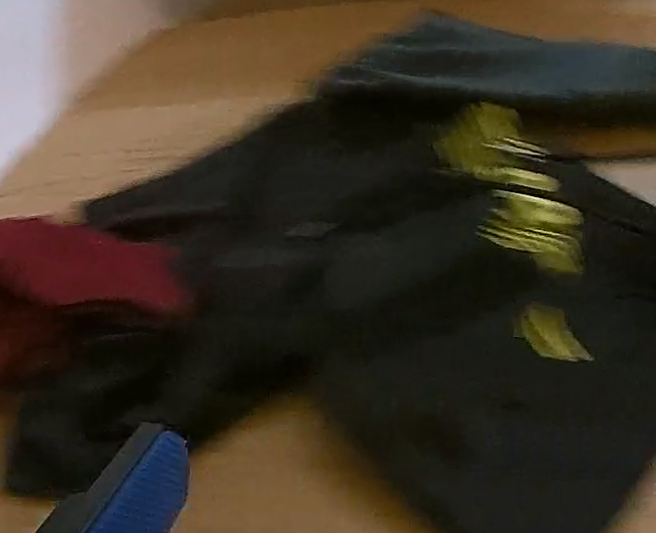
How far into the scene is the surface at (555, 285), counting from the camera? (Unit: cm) 28.7
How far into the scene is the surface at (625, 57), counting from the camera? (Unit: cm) 38.1
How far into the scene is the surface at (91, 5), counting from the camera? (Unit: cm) 64.9
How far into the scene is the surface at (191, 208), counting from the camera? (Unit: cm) 39.0
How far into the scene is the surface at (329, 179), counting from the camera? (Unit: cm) 37.4
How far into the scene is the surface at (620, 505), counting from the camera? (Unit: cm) 20.7
